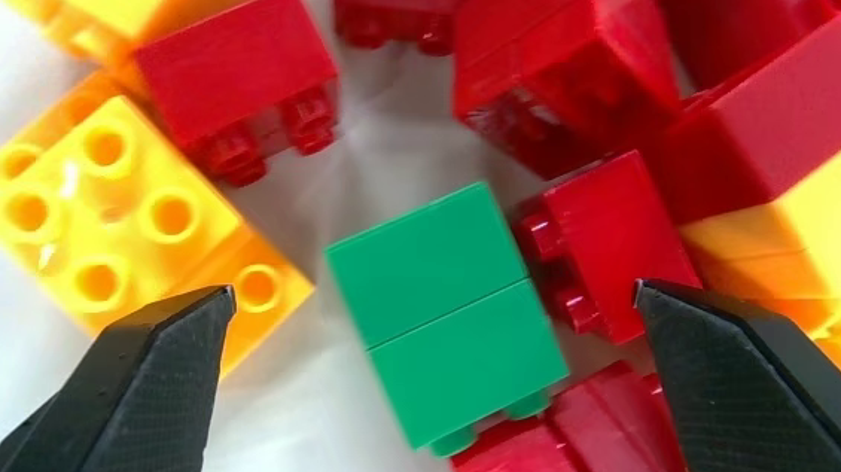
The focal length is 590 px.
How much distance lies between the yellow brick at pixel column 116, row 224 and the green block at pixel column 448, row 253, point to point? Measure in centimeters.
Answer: Looks like 5.7 centimeters.
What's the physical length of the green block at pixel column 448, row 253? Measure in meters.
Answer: Somewhere around 0.031 meters.
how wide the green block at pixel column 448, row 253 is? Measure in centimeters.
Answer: 1.9 centimeters, roughly.
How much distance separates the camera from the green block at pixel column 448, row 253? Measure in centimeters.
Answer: Somewhere near 10.3 centimeters.
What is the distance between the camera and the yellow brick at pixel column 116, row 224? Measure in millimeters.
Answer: 99 millimeters from the camera.
